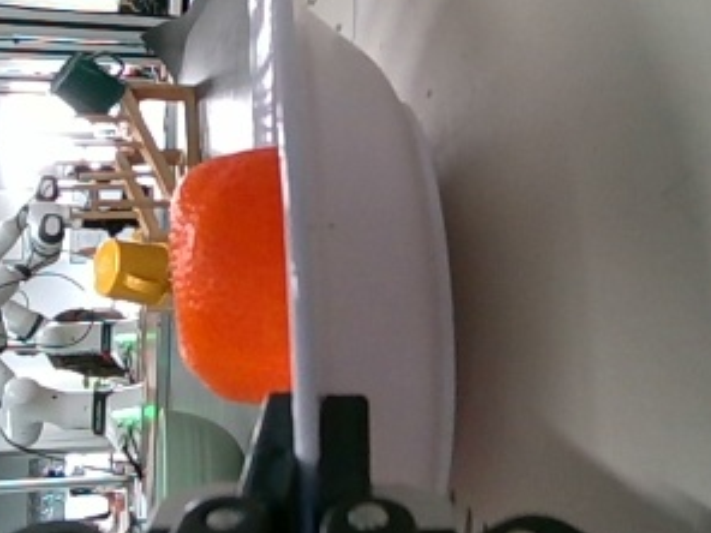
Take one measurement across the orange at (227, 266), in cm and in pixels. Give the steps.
Real size ≈ 5.7 cm
Endpoints: (222, 156), (235, 398)
Apparent size = √((235 − 222)² + (398 − 156)²) = 242 px
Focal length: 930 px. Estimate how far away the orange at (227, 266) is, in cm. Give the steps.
Depth = focal length × real size ÷ apparent size = 930 × 5.7 ÷ 242 = 21.9 cm
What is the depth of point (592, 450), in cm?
15.4
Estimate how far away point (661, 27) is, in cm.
13.9
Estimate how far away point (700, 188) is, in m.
0.127
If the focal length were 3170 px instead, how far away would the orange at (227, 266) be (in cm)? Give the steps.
Depth = focal length × real size ÷ apparent size = 3170 × 5.7 ÷ 242 = 74.7 cm
